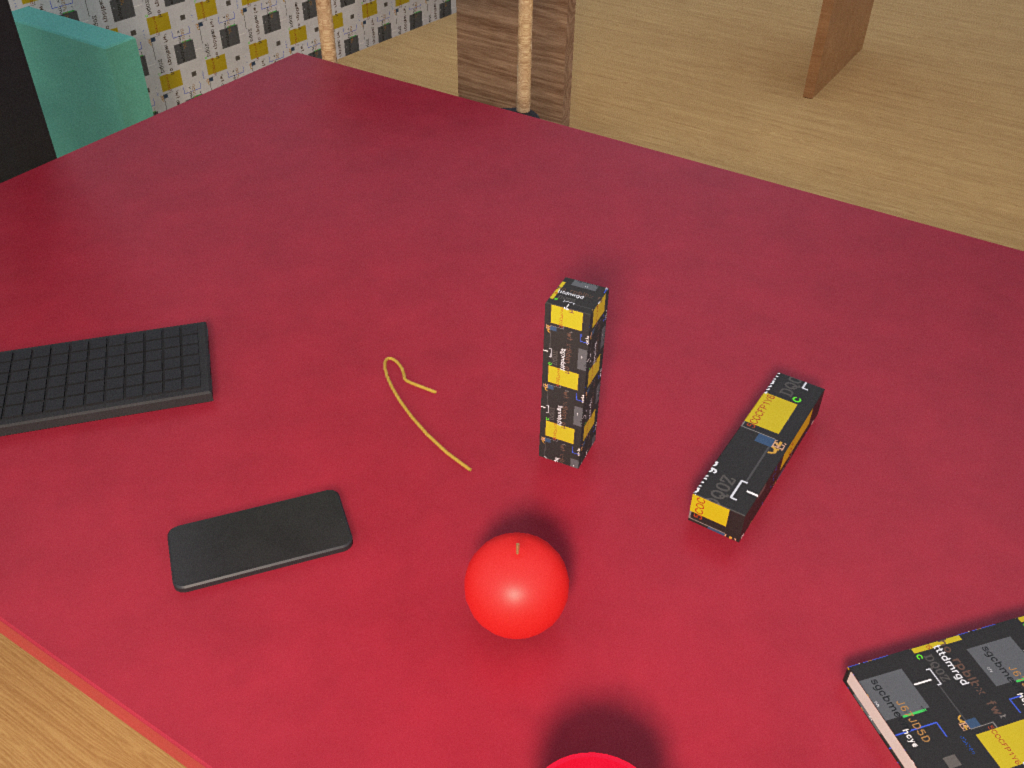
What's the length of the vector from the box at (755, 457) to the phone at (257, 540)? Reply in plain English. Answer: Straight-line distance, the box at (755, 457) to the phone at (257, 540): 454 millimetres.
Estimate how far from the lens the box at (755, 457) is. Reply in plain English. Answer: The range from the camera to the box at (755, 457) is 883 millimetres.
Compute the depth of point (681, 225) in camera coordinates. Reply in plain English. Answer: Relative to the camera, point (681, 225) sits at a depth of 1281 millimetres.
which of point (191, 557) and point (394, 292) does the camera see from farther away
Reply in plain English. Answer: Seen from the camera, of point (191, 557) and point (394, 292) the further one is point (394, 292).
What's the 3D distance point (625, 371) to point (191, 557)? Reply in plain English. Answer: The distance separating point (625, 371) and point (191, 557) is roughly 481 millimetres.
